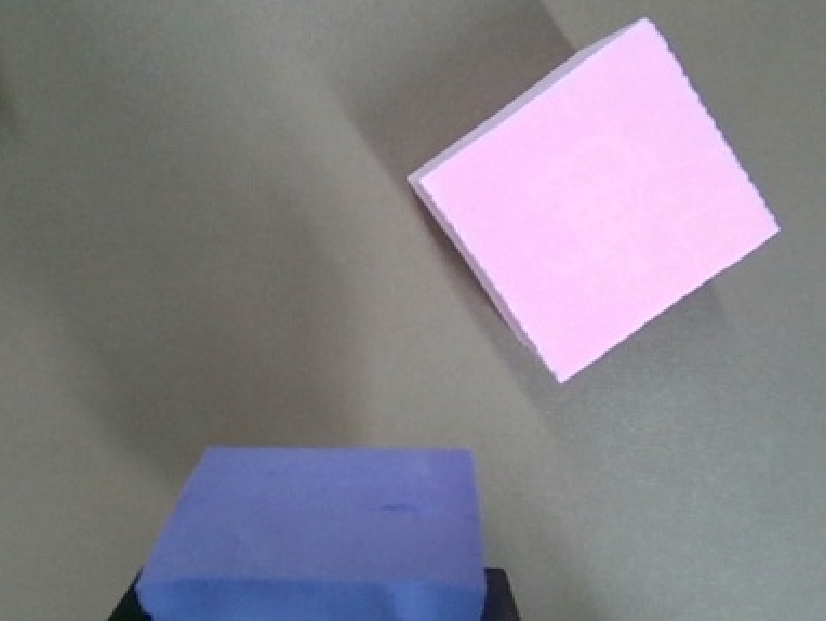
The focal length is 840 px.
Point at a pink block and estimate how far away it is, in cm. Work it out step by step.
Location: (600, 195)
Endpoints: (481, 280), (711, 119)
Size in the image = √((711 − 481)² + (280 − 119)²) = 281 px
Actual size ≈ 6.4 cm
Distance = focal length × actual size / size in the image = 840 × 6.4 / 281 = 19.1 cm
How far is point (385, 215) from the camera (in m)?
0.25
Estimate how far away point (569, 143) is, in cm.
19.2
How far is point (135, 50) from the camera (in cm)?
24.5
